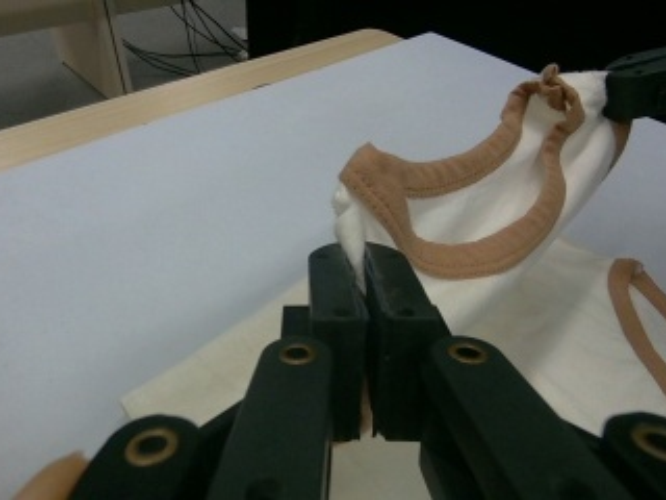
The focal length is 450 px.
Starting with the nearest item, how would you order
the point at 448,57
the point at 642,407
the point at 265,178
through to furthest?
the point at 642,407, the point at 265,178, the point at 448,57

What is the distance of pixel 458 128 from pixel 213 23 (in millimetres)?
1838

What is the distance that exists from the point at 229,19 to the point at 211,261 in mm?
2086

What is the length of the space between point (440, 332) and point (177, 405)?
16.8 cm

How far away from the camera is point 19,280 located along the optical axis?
248 mm

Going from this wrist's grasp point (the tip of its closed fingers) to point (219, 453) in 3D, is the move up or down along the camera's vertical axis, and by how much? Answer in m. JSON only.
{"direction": "down", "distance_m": 0.021}

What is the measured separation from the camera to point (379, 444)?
20.3 cm

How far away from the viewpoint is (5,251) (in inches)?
10.29

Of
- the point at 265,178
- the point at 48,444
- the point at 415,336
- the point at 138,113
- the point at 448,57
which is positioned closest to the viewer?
the point at 415,336

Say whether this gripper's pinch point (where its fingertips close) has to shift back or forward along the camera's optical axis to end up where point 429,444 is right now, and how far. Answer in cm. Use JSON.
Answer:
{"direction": "back", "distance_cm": 4.1}

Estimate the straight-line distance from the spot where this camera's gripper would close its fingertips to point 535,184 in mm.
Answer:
119

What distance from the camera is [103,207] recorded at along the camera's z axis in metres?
0.297

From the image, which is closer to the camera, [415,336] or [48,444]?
[415,336]

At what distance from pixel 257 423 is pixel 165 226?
257mm

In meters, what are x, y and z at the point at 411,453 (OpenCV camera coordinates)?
(0.035, 0.090, 0.201)

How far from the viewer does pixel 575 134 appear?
0.686ft

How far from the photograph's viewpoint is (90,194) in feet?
1.000

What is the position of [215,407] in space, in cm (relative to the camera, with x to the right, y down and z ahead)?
(-5.5, 7.3, 20.8)

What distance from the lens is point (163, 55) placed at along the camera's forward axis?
1.983m

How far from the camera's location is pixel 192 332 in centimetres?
23.5

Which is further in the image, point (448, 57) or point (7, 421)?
point (448, 57)

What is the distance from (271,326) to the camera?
24.3 centimetres

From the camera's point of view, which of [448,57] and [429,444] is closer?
[429,444]

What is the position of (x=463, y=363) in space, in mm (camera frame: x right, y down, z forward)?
(19, 17, 68)

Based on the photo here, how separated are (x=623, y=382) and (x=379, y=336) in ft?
0.730

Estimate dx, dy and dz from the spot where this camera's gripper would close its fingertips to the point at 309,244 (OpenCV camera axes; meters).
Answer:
(-0.021, -0.011, 0.176)

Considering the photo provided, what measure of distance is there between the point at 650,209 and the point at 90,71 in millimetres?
1955
